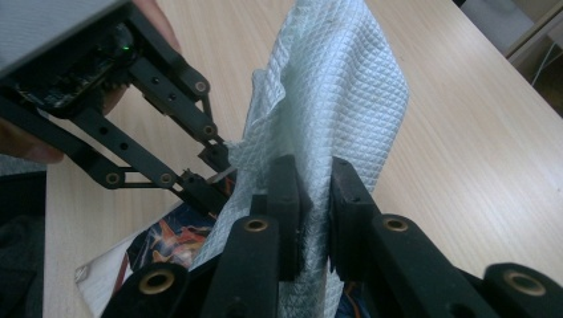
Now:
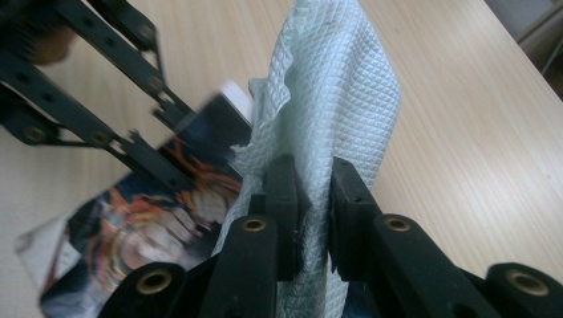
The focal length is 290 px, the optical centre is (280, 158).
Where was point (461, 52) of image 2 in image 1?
[462, 76]
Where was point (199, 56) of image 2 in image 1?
[225, 91]
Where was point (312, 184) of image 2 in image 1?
moved
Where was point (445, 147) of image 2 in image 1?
[458, 166]
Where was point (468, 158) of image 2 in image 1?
[481, 175]
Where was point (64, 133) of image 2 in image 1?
[133, 172]
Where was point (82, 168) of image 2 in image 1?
[127, 202]
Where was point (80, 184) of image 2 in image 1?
[125, 218]
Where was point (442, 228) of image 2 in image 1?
[465, 245]
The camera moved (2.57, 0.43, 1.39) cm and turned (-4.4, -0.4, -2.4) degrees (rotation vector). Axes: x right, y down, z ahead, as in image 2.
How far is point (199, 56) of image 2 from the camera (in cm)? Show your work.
Match in image 1: (225, 91)
Lens distortion: small
Without the rotation = (225, 91) rotated by (4.4, 0.4, 2.4) degrees = (229, 65)
Parallax in x = 229 - 199 = 30 px
Pixels from centre = 229 - 280 = -51 px
Depth = (focal length * move right - pixels from centre * move ahead) / parallax = (290 * 2.57 - (-51) * 1.39) / 30 = (745.3 - (-70.89)) / 30 = 816.19 / 30 = 27.2 cm
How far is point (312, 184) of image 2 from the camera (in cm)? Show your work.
Match in image 1: it moved, so can't triangulate
Depth: about 8.7 cm
